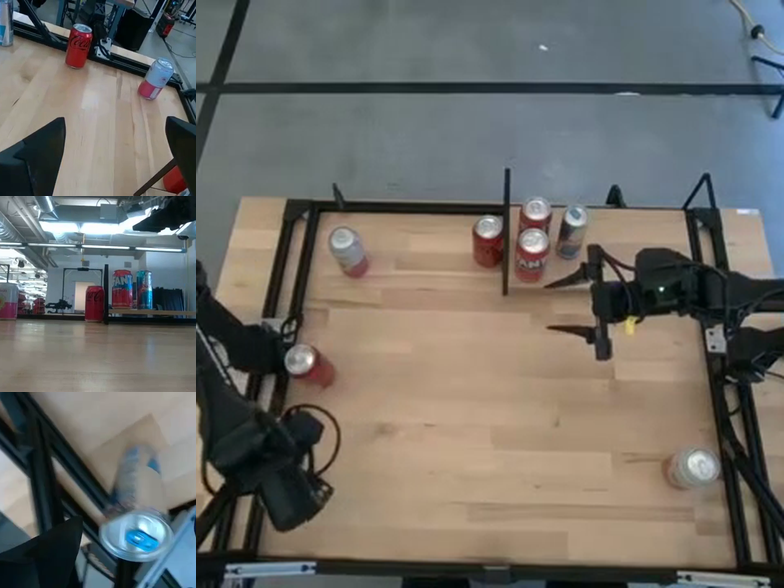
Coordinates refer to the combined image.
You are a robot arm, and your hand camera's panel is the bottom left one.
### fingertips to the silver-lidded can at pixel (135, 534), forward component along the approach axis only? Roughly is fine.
0.02 m.

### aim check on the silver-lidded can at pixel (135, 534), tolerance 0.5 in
No.

